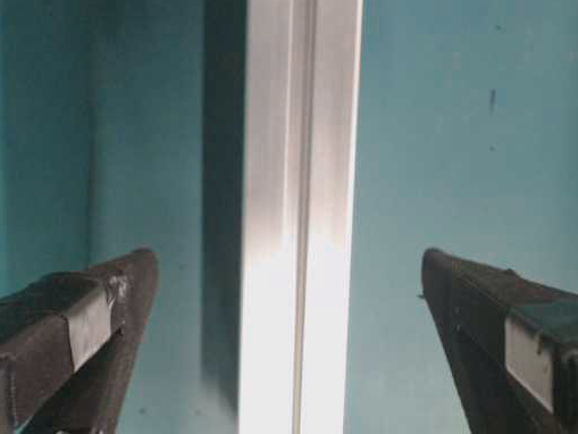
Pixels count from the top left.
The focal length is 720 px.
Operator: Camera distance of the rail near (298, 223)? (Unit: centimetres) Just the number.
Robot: 22.0
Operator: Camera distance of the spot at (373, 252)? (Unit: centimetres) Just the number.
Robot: 23.8
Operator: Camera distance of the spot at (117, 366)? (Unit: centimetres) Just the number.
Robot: 13.6
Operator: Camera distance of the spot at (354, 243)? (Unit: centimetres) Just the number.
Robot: 23.8
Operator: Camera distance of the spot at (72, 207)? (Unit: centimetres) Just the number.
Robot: 24.2
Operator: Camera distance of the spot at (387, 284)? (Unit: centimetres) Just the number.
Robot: 24.0
